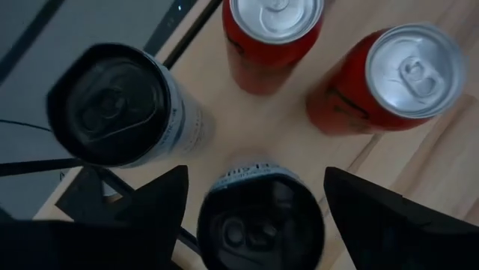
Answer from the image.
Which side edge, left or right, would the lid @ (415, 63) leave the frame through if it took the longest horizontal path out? left
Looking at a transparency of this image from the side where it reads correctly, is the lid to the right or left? right
